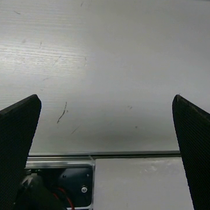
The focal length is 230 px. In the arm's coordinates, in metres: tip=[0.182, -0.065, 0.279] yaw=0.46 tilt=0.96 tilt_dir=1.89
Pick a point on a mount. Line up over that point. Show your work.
Mount: at (58, 181)
Where the gripper would land: (81, 90)
Error right in the picture ≈ -0.036 m
Error up in the picture ≈ -0.158 m
Picture right, in the arm's axes = (cos(yaw), sin(yaw)) = (cos(0.46), sin(0.46)) = (0.896, 0.444)
Picture up, in the arm's axes = (-sin(yaw), cos(yaw)) = (-0.444, 0.896)
Move = error right × picture right + error up × picture up = -0.036 × (0.896, 0.444) + (-0.158) × (-0.444, 0.896) = (0.038, -0.158) m
Goal = tip + move = (0.182, -0.065) + (0.038, -0.158) = (0.220, -0.223) m
Distance to move = √(0.038² + (-0.158)²) = 0.163 m
Lined up to begin with (within 0.02 m)? 0.163 ≥ 0.02, so no
